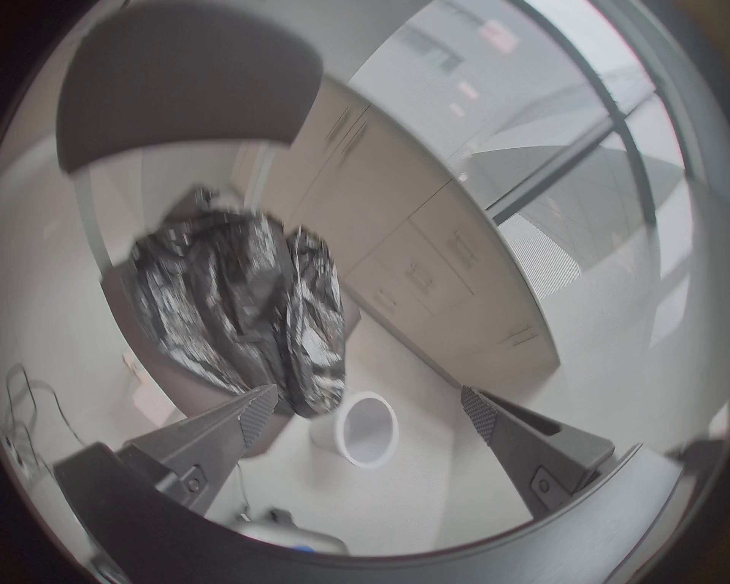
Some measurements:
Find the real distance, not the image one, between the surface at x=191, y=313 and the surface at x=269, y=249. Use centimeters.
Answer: 14.3 cm
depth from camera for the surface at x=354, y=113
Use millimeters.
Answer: 528 mm
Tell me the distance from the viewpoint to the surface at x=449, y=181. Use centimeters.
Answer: 58.8 cm
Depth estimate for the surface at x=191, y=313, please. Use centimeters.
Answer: 21.7 cm
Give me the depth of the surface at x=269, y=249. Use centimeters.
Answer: 25.2 cm
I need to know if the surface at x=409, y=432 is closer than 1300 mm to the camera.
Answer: yes
